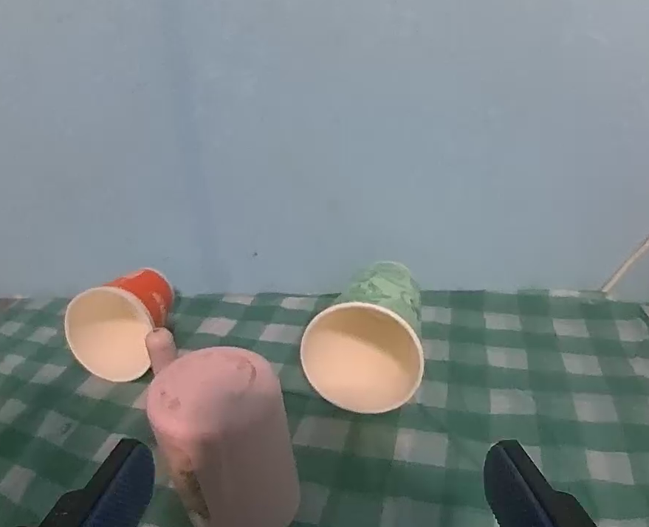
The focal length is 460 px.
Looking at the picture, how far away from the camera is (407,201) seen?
0.430 m

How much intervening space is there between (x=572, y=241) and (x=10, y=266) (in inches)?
27.63

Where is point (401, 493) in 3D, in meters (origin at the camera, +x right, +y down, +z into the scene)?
(0.046, 0.135, 0.244)

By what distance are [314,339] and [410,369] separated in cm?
7.2

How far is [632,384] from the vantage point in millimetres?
304

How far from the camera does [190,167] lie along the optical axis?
44.7 cm

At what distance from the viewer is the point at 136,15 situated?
0.384 meters

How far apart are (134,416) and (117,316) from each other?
0.096 m

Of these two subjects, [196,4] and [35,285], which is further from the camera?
[35,285]

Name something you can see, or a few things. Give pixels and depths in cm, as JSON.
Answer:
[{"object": "orange paper cup", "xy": [117, 329], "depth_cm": 37.9}, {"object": "green paper cup", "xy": [368, 345], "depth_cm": 35.2}]

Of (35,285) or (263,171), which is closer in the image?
(263,171)

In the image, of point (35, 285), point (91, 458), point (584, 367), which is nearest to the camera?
point (91, 458)

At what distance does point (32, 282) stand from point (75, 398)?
0.960 feet

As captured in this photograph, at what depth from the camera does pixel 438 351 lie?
0.375 m

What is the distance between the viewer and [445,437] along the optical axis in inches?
11.19

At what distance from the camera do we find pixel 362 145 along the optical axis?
415 mm

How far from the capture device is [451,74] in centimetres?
37.4

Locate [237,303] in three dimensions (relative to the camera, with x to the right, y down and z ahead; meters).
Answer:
(-0.092, 0.042, 0.476)
